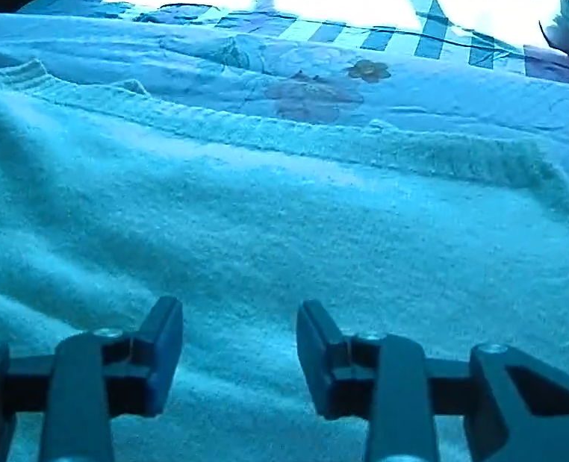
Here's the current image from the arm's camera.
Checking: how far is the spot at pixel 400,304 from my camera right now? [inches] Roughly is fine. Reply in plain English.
Seen from the camera, the spot at pixel 400,304 lies at a depth of 8 inches.
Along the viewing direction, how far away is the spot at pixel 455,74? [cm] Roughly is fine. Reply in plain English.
The range from the camera to the spot at pixel 455,74 is 35 centimeters.
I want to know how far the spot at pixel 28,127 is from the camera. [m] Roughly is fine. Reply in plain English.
From the viewpoint of this photo, the spot at pixel 28,127 is 0.28 meters away.
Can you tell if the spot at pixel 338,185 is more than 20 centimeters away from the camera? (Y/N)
Y
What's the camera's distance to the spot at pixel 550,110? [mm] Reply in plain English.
The depth of the spot at pixel 550,110 is 317 millimeters.
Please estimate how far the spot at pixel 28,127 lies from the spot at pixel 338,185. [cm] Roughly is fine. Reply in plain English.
The direct distance between the spot at pixel 28,127 and the spot at pixel 338,185 works out to 17 centimeters.
